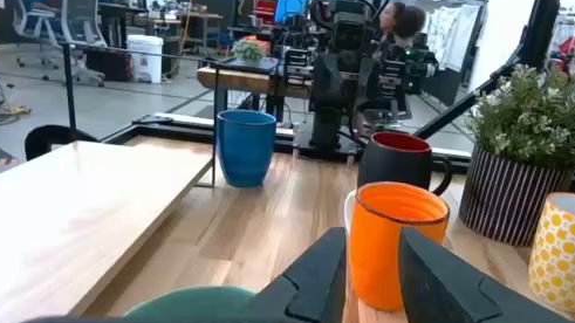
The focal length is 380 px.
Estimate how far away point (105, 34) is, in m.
4.422
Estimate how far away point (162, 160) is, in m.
0.511
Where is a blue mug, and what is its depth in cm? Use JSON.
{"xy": [247, 126], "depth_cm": 53.5}
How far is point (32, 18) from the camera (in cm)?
414.7
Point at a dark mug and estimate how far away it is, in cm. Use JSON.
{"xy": [398, 158], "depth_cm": 48.9}
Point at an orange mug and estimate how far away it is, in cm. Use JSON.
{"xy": [411, 204], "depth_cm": 38.4}
